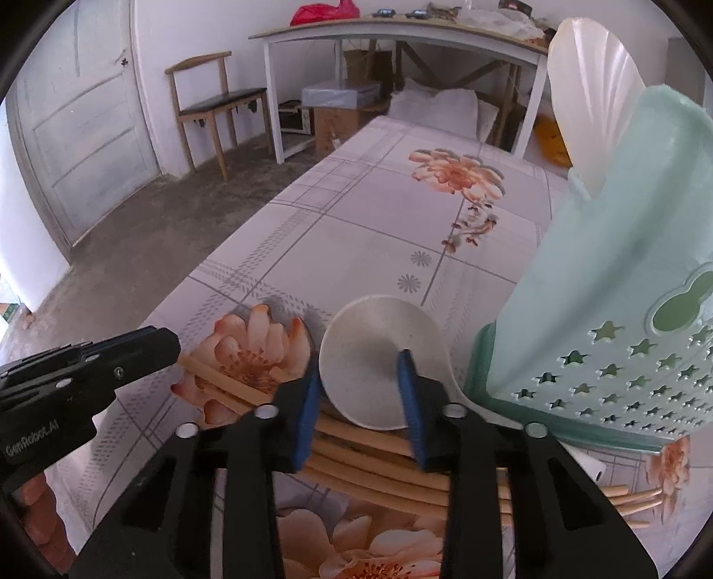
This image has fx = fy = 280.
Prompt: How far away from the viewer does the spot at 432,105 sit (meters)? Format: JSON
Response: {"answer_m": 1.020}

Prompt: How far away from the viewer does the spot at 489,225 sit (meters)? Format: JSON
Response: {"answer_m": 0.218}

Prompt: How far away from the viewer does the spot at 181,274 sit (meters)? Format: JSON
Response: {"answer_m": 0.812}

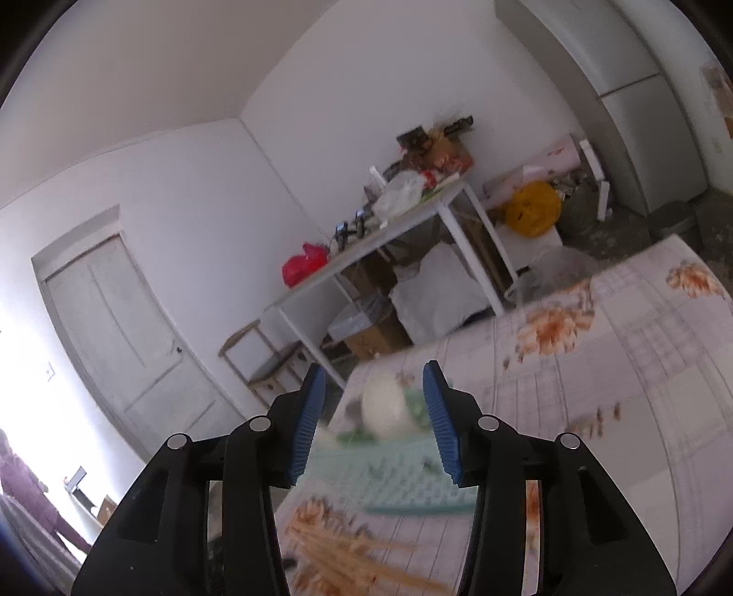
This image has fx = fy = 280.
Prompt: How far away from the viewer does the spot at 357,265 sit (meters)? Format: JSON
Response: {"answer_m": 1.995}

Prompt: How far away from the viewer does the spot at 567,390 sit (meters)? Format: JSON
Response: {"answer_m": 0.252}

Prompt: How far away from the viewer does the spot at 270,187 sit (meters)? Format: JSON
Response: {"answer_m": 2.486}

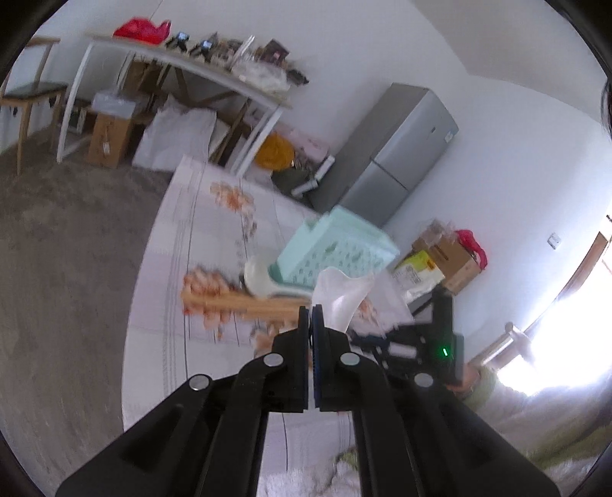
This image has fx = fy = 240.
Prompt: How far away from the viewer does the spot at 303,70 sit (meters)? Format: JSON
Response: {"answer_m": 1.621}

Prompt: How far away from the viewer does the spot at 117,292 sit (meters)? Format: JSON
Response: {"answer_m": 0.580}

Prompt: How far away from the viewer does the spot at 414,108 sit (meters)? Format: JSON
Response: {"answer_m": 1.493}

